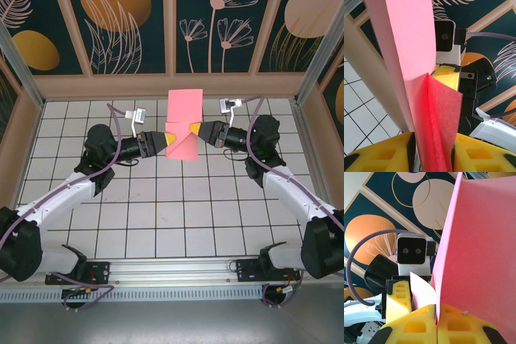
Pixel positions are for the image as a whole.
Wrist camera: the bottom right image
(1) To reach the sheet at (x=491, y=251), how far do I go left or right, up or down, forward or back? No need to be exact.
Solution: 2 in to the right; 1 in up; 2 in forward.
